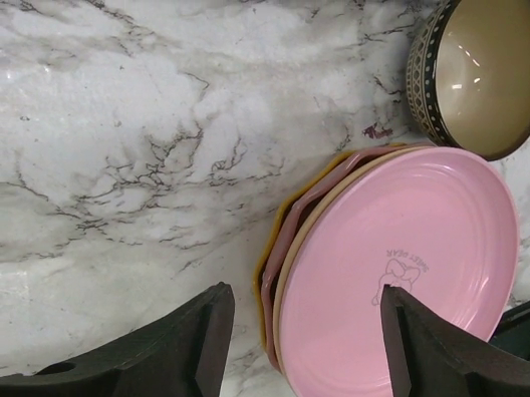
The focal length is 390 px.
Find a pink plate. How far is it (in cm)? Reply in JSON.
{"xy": [425, 225], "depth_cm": 27.2}
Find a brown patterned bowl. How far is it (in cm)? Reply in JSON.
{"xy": [480, 60], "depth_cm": 29.4}
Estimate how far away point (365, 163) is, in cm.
22.5
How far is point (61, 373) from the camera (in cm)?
6.8
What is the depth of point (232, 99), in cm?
23.7
